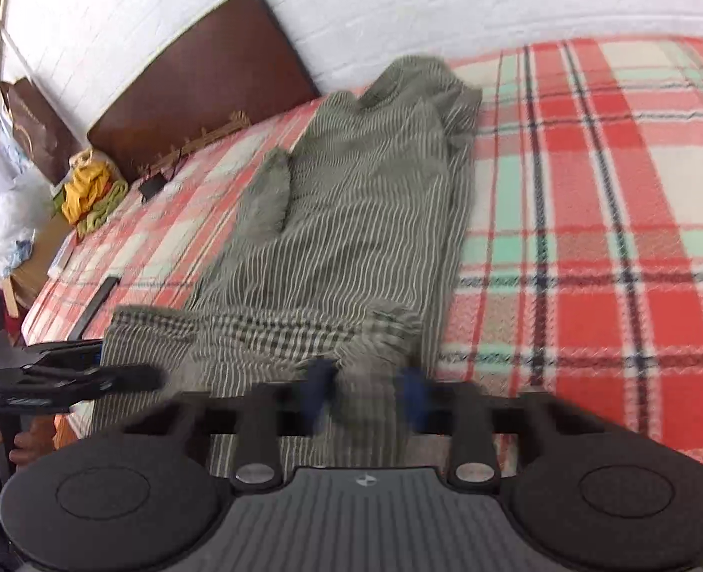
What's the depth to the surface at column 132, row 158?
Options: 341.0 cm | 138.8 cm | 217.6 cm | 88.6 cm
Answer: 88.6 cm
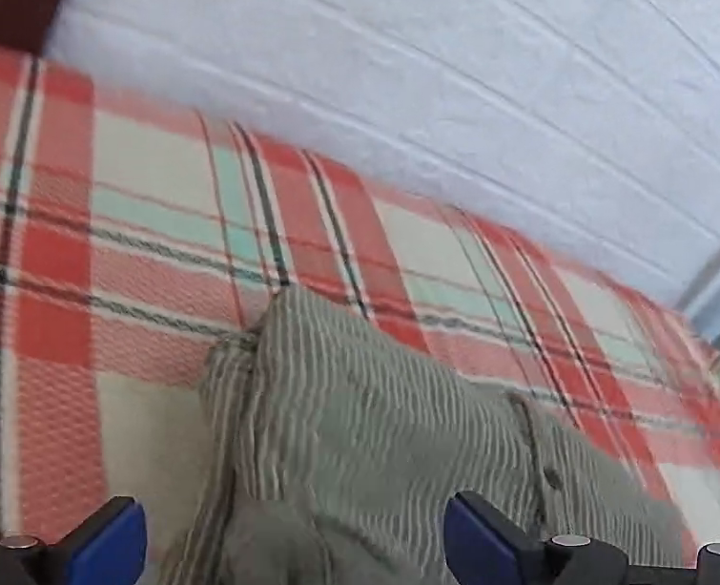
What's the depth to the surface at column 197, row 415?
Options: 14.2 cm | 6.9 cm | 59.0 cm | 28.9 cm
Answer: 28.9 cm
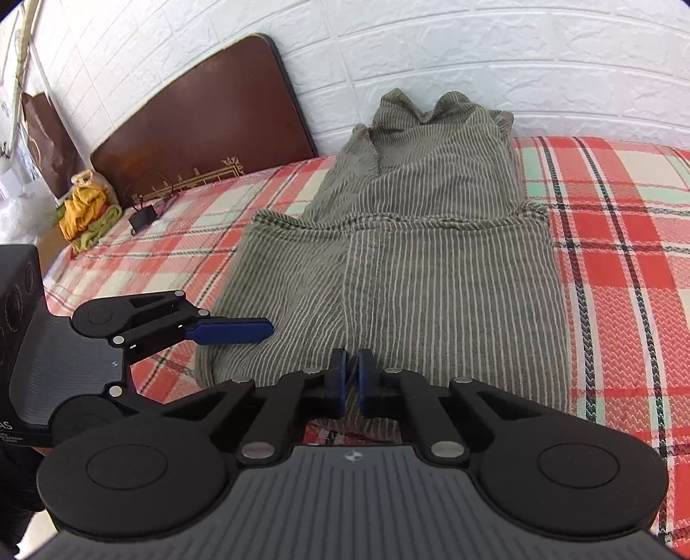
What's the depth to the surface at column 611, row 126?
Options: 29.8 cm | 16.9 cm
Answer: 29.8 cm
